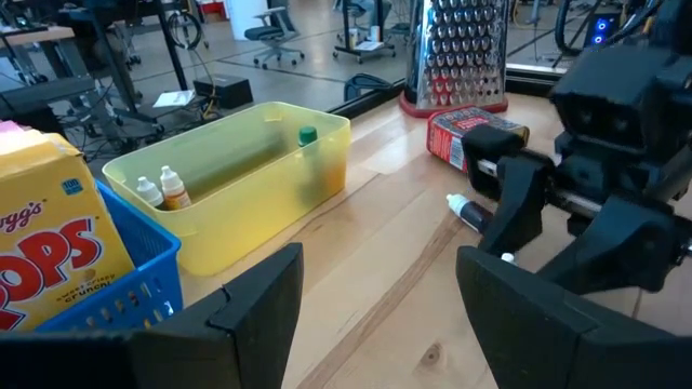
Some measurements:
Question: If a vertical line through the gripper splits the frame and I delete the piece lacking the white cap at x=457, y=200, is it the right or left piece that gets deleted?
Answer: left

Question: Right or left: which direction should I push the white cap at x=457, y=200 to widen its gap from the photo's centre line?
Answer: right

